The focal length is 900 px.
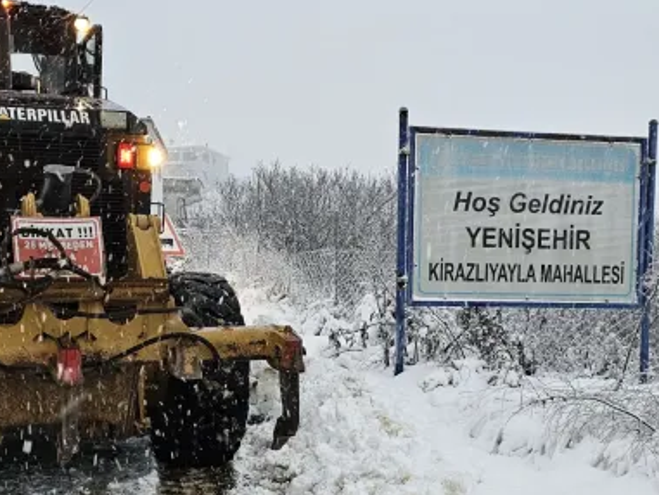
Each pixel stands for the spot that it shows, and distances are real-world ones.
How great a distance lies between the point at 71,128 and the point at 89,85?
5.17 feet

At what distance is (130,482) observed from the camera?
5564 millimetres

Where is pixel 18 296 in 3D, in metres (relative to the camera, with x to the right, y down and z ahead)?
(-1.69, 0.27, 4.89)

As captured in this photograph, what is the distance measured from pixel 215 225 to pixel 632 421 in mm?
23847

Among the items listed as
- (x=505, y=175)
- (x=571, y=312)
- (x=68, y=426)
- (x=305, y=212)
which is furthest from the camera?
(x=305, y=212)

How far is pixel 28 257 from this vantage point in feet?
17.1

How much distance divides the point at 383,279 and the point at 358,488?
6.83 metres

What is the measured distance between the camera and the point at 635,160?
7.77 meters

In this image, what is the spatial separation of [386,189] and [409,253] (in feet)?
70.8

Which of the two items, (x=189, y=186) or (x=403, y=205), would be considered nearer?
(x=403, y=205)

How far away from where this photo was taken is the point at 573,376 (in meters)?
7.48

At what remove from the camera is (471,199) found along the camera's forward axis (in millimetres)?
7522

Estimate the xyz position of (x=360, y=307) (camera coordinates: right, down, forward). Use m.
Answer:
(0.37, 0.71, 10.78)

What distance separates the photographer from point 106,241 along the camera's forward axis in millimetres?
6012

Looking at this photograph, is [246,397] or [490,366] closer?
[246,397]

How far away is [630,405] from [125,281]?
3.11 meters

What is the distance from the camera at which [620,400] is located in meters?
5.53

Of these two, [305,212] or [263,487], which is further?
[305,212]

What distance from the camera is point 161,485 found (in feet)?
18.0

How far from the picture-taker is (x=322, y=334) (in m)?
10.7

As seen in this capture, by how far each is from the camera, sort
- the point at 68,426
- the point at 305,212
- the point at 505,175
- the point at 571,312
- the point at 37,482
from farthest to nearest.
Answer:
1. the point at 305,212
2. the point at 571,312
3. the point at 505,175
4. the point at 37,482
5. the point at 68,426

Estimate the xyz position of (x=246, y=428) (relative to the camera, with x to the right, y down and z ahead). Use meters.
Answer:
(-0.59, 1.29, 6.43)

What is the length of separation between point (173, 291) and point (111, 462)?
47.8 inches
